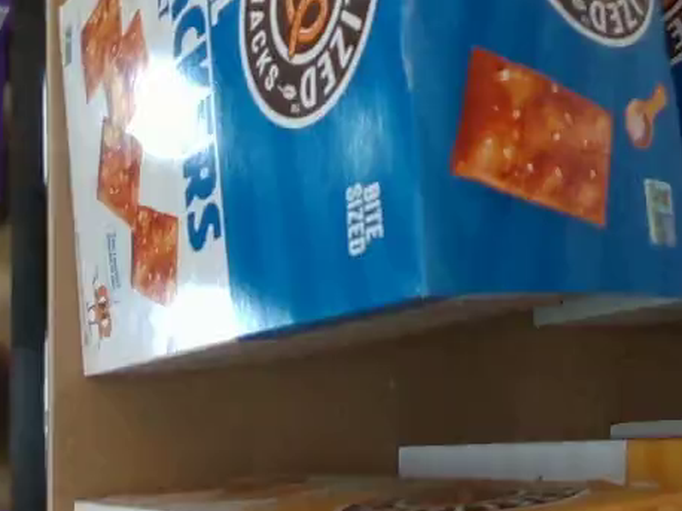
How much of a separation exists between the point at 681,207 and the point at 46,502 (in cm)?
26.3

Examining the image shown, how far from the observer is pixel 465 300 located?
0.16m

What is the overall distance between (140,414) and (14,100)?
15.2 cm

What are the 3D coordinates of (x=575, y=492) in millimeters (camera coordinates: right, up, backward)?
(47, -48, -179)

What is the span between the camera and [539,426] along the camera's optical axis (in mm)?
436

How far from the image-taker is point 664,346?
1.617 feet

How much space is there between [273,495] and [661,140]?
142mm

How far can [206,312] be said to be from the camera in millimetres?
232

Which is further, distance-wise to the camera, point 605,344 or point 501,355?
point 605,344

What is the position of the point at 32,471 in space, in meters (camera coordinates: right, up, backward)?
(-0.120, -0.084, -0.353)

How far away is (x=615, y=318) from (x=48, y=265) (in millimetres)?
261

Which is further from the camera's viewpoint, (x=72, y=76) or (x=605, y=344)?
(x=605, y=344)

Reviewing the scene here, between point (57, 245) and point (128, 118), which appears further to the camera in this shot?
point (57, 245)

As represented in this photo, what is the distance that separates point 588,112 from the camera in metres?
0.17

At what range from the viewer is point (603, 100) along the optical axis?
176 mm

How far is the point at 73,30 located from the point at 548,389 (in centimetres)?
27.3

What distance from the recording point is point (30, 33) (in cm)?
38.5

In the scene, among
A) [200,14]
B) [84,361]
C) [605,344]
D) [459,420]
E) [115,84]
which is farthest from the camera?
[605,344]

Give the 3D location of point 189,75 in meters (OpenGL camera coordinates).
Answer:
(-0.040, 0.048, -0.241)

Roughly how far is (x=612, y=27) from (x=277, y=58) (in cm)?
7.2

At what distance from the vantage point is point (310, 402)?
37.5 centimetres

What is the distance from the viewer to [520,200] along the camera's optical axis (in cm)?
16.0

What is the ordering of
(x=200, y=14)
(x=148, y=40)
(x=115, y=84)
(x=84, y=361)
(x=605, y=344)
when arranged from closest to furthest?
(x=200, y=14), (x=148, y=40), (x=115, y=84), (x=84, y=361), (x=605, y=344)
